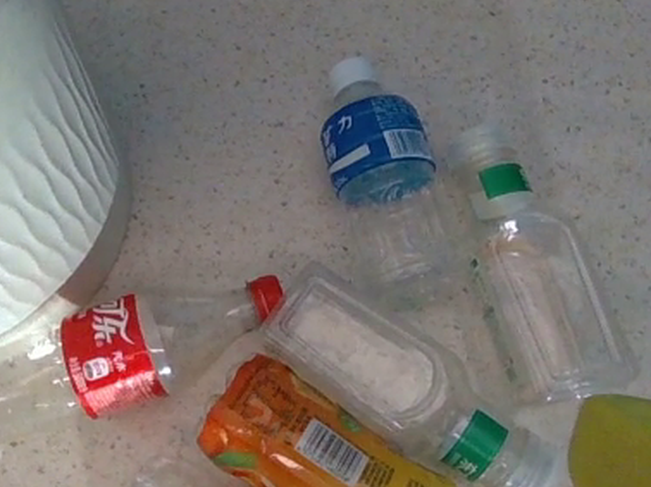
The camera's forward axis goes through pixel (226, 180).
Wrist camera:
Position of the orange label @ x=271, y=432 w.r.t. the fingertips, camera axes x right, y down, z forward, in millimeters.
21, 93, 246
